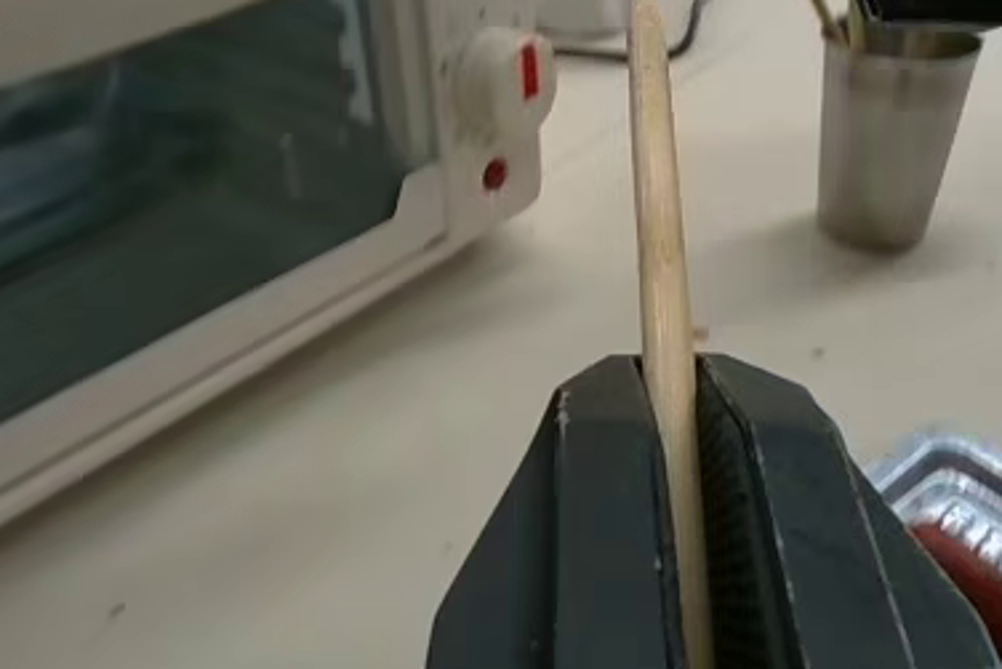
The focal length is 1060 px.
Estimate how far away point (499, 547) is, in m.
0.071
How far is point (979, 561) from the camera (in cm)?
27.5
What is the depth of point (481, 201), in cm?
39.4
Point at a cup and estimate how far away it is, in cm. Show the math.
Pixel: (894, 97)
Opposite edges: (821, 133), (951, 142)
Size in the image = √((951 - 821)² + (142 - 133)²) = 130 px
Physical size ≈ 5.1 cm
Depth = focal length · physical size / size in the image = 1060 · 5.1 / 130 = 41.6 cm
